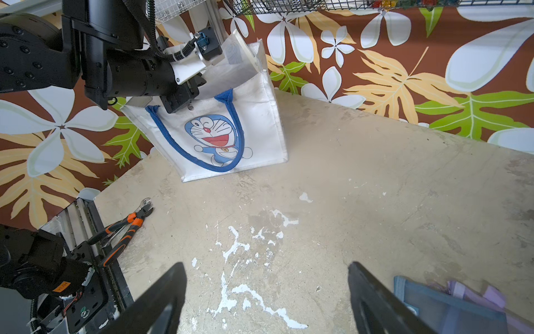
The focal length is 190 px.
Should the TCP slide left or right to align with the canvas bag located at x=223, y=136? left
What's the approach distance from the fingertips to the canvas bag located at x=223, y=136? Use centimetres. 36.1
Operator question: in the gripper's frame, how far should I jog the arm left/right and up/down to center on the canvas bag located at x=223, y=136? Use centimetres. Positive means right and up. (-10.3, -5.0)
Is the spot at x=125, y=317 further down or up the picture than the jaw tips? down
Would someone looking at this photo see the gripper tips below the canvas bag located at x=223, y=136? yes
